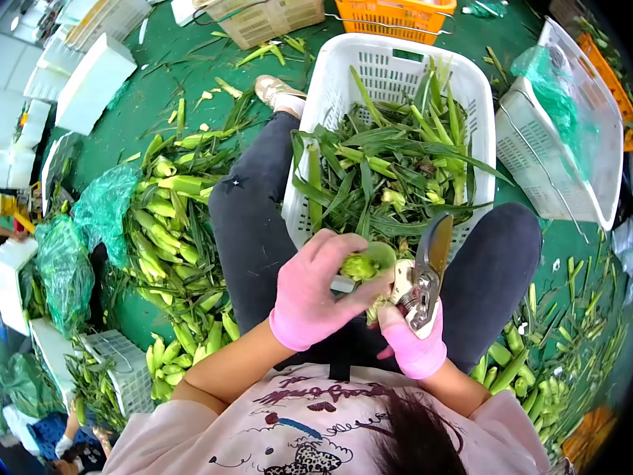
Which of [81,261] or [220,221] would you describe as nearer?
[220,221]

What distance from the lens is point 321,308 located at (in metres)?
0.226

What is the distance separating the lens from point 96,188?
68.4cm

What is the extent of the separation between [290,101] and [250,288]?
1.936ft

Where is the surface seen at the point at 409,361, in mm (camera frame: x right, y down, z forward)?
(94, 120, 204)

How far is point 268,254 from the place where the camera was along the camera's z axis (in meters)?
0.413

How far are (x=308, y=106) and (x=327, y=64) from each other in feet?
0.447

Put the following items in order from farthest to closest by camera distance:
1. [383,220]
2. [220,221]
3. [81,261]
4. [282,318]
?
1. [81,261]
2. [383,220]
3. [220,221]
4. [282,318]

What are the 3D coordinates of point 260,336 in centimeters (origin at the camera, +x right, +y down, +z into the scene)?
(-6.8, 12.5, 28.3)

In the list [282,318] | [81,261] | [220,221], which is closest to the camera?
[282,318]

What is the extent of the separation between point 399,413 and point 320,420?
0.074 m

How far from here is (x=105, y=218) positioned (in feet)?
2.450

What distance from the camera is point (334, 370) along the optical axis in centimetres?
31.5

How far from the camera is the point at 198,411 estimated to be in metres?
0.223

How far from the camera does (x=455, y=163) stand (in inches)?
18.66

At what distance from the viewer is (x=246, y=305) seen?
417 millimetres

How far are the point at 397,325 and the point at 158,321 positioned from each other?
105.8 cm

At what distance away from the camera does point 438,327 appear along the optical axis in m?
0.211

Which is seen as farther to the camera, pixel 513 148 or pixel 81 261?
pixel 81 261

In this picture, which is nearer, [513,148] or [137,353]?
[513,148]

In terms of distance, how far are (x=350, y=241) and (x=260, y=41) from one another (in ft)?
3.252

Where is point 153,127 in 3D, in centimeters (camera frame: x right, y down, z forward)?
(-76.0, -52.2, 87.2)

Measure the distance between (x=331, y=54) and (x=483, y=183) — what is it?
0.459m
